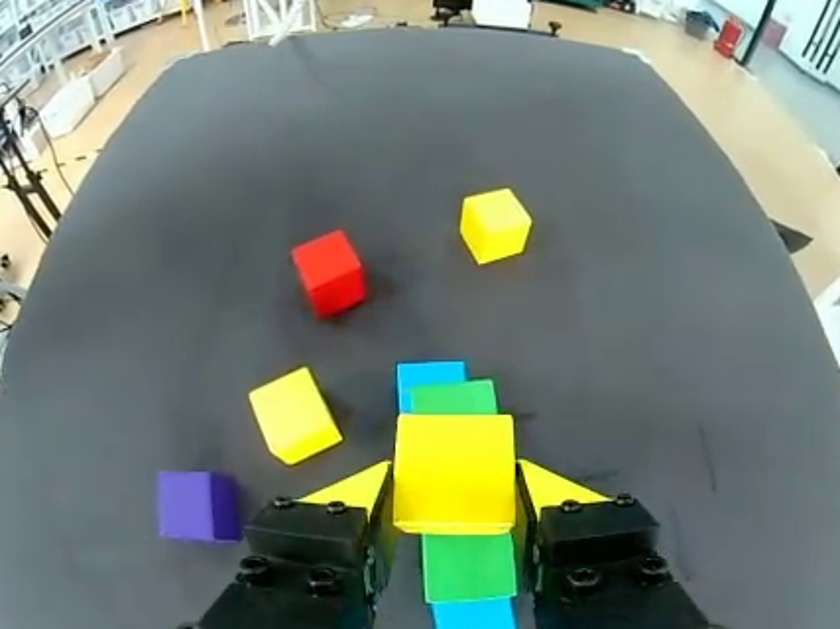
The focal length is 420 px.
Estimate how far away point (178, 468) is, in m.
0.165
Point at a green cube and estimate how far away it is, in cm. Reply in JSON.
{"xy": [467, 567], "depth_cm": 11.5}
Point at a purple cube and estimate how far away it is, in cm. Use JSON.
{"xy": [195, 498], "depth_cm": 13.5}
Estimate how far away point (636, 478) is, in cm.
19.2
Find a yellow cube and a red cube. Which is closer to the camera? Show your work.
Yellow cube: pixel (492, 217), depth: about 23.3 cm
Red cube: pixel (331, 272), depth: about 20.2 cm
Comparison: 20.2 < 23.3
Closer: red cube
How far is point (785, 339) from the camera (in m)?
0.251
